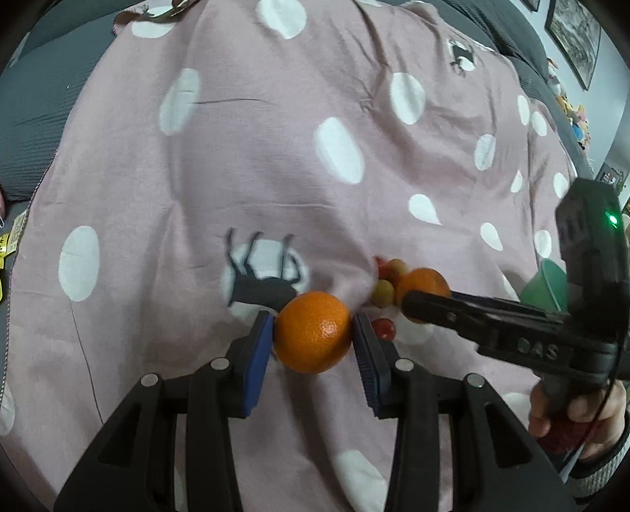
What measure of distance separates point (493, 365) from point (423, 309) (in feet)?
0.586

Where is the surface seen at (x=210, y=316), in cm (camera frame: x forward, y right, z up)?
(16.7, -7.8, -4.5)

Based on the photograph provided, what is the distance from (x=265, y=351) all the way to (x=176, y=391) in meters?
0.043

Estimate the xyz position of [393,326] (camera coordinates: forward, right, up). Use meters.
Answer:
(0.198, 0.068, -0.060)

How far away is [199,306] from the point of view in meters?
0.166

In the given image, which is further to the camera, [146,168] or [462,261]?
[462,261]

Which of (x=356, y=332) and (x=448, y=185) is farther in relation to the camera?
(x=448, y=185)

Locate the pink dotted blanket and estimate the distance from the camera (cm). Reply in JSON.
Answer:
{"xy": [275, 156], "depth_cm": 21.4}

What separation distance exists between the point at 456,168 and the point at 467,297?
27.2cm

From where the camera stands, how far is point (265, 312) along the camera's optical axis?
11.7 cm

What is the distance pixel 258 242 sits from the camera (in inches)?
7.94

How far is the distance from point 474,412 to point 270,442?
0.136m

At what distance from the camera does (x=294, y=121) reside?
22.5cm

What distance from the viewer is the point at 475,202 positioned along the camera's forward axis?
1.292 ft

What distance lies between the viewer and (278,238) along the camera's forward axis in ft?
0.703

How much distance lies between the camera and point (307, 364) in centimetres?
11.0

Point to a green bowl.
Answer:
(546,287)

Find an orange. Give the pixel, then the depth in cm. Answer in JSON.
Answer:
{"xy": [313, 334], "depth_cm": 10.8}

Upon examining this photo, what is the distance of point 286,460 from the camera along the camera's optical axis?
0.120m

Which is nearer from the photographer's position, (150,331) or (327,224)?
(150,331)
